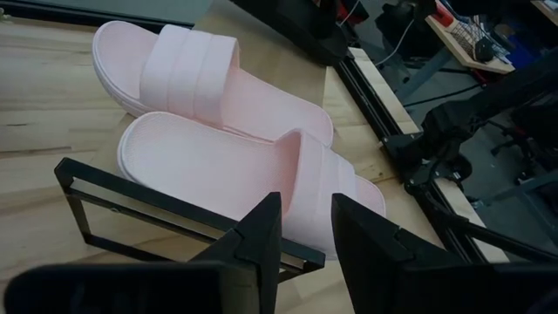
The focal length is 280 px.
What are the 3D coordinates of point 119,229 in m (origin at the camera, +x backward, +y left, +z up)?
(-0.336, 0.194, -0.084)

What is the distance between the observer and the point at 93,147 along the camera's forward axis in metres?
0.372

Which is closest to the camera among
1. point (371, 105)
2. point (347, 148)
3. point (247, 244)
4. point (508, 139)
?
point (247, 244)

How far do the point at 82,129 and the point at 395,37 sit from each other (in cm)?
248.7

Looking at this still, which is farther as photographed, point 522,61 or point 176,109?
point 522,61

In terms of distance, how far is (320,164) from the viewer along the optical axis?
9.69 inches

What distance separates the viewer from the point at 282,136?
0.277 metres

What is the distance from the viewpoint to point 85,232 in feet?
1.025

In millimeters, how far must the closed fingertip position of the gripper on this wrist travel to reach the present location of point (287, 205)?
107

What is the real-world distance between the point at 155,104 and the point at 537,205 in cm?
296.9

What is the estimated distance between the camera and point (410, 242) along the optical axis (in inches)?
2.64

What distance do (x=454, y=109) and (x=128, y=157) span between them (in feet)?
1.840

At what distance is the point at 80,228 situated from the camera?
304 millimetres

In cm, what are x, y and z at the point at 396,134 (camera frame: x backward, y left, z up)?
(-69.0, -28.3, 6.2)

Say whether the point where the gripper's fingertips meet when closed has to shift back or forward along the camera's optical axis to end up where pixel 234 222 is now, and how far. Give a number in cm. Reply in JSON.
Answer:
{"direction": "forward", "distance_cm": 10.5}

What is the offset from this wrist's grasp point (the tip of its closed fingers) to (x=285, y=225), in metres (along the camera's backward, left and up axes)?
(-0.105, 0.006, -0.031)

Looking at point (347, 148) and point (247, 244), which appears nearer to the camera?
point (247, 244)

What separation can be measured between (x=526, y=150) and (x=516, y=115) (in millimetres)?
377

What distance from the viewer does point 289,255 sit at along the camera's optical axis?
0.223 metres

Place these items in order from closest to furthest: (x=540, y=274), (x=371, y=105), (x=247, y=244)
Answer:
1. (x=540, y=274)
2. (x=247, y=244)
3. (x=371, y=105)

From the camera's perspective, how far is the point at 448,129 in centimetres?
52.7

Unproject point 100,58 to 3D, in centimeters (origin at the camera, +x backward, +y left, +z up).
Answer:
(-25.2, 16.2, 9.2)

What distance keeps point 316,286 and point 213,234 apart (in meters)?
0.249

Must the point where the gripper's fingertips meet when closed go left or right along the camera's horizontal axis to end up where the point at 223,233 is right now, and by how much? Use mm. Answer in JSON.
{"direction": "left", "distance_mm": 54}

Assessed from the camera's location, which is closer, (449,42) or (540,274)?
(540,274)

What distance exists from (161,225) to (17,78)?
1.106ft

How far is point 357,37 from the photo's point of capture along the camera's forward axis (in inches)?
108.35
